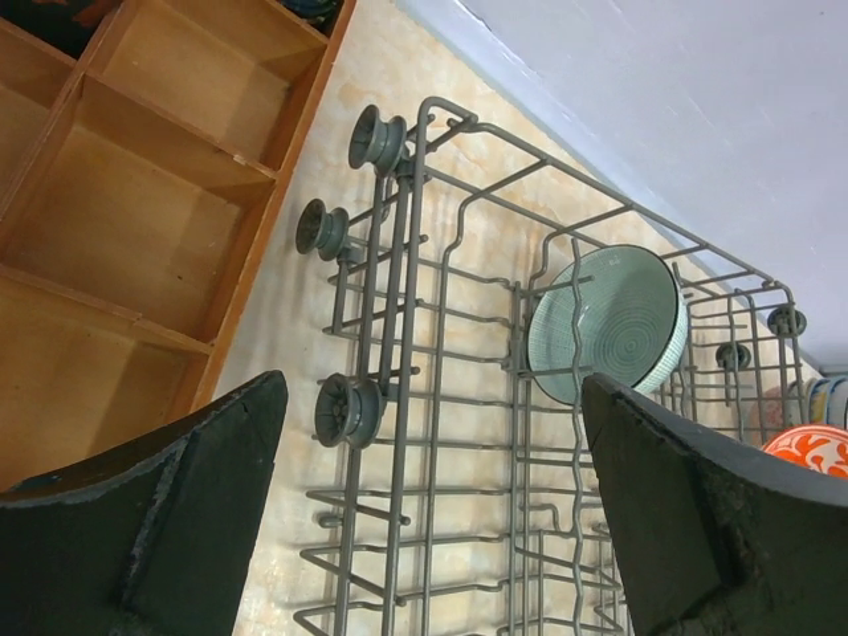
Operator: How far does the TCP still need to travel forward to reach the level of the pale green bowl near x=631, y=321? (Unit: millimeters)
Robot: I'd say 141 mm.
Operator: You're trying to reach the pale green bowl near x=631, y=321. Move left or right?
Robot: Pretty sure it's right.
